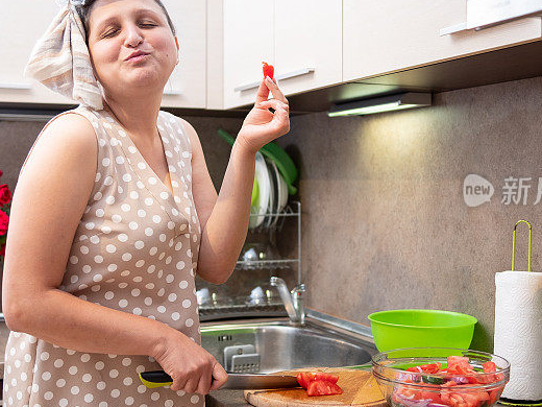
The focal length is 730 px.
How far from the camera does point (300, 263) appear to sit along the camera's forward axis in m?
2.35

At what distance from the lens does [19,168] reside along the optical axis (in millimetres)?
2226

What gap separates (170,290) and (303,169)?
1.12m

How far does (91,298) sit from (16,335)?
0.63 feet

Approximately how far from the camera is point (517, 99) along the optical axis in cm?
149

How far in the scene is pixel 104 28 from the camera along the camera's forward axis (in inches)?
49.5

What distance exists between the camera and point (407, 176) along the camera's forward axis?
1836 mm

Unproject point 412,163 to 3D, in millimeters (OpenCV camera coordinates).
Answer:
(351, -100, 1820)

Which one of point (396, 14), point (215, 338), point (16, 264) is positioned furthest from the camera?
point (215, 338)

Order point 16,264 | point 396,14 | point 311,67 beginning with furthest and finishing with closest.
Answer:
point 311,67 > point 396,14 > point 16,264

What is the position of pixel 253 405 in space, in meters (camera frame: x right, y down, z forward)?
(-0.03, 0.37, 1.34)

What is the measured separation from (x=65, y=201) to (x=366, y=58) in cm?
64

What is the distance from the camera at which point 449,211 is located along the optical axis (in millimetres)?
1687

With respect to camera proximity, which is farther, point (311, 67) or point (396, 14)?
point (311, 67)

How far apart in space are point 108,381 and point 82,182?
0.34 m

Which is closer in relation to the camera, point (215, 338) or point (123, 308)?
point (123, 308)

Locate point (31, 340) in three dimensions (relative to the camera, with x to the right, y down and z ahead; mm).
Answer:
(-399, 228, 1232)

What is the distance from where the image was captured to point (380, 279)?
1.94 meters

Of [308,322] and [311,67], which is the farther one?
[308,322]

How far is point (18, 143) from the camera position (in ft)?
7.31

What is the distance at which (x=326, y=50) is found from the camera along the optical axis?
154cm

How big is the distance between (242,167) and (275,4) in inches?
22.8

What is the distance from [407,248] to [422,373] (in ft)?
2.03
